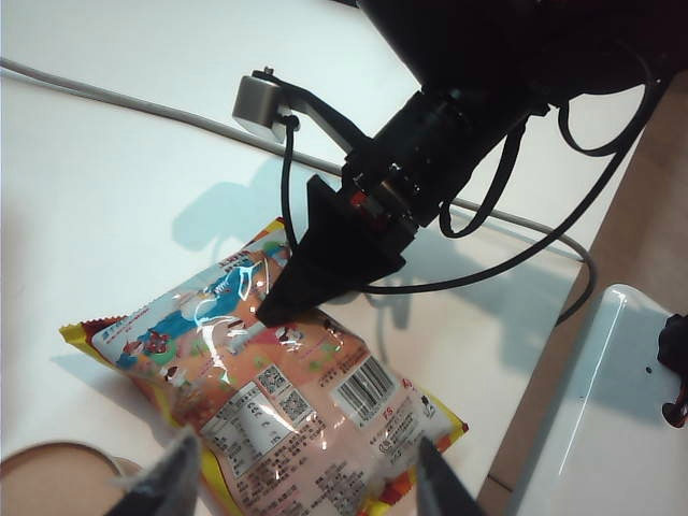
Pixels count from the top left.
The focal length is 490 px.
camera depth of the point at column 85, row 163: 35 cm
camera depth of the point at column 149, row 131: 39 cm
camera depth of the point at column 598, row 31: 21 cm
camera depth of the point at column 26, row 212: 32 cm
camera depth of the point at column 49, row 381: 27 cm
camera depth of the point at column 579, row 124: 57 cm
